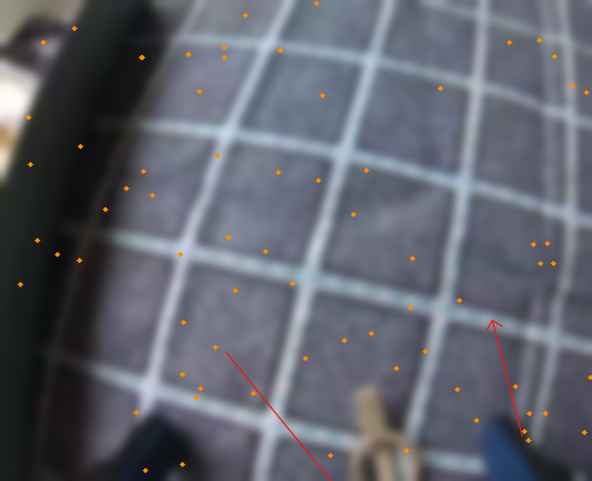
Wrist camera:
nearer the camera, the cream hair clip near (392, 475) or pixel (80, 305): the cream hair clip near (392, 475)
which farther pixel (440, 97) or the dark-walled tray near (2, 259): pixel (440, 97)
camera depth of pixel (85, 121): 14 cm
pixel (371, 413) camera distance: 11 cm
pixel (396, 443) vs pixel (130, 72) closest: pixel (396, 443)
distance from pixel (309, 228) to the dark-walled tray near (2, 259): 10 cm
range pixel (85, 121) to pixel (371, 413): 14 cm
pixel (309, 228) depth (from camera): 13 cm
